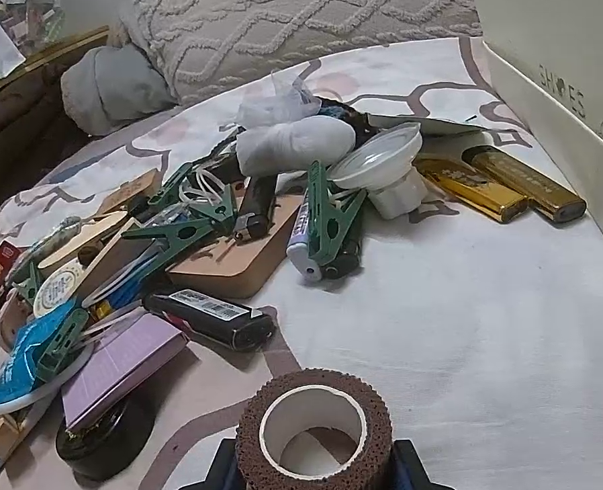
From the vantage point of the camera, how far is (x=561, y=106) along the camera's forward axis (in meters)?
0.170

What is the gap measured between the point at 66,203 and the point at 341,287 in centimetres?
48.5

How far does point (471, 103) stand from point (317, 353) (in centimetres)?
27.6

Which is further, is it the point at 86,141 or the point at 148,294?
the point at 86,141

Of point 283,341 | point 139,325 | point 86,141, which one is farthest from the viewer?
point 86,141

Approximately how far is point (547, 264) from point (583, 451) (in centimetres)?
8.3

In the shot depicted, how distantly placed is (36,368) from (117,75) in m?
0.861

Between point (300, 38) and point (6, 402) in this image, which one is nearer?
point (6, 402)

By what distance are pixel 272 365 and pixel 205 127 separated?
382 millimetres

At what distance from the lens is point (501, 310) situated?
5.38 inches

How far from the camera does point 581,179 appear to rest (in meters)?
0.171

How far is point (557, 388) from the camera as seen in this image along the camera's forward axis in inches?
4.08

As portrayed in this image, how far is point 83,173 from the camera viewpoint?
1.861 feet

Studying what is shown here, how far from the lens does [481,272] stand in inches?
6.16

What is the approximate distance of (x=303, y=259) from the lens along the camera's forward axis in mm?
188

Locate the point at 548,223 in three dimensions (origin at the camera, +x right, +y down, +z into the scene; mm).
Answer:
(112, -16, 167)

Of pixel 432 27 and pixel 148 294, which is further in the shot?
pixel 432 27

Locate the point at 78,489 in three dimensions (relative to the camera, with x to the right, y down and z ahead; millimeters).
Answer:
(-97, 96, 134)

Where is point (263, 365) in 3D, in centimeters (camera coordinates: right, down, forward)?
(-1.5, 4.7, 15.7)

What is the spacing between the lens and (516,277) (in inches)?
5.80

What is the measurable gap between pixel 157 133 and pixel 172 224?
0.347m

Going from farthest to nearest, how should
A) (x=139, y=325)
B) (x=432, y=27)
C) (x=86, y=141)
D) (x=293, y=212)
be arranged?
1. (x=86, y=141)
2. (x=432, y=27)
3. (x=293, y=212)
4. (x=139, y=325)

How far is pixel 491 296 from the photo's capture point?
144 mm
